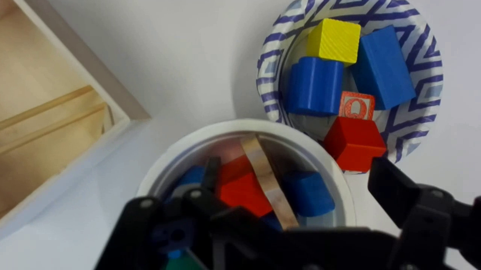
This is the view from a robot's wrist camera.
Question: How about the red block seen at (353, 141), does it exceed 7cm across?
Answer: no

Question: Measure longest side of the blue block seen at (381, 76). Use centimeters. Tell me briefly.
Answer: About 5.9cm.

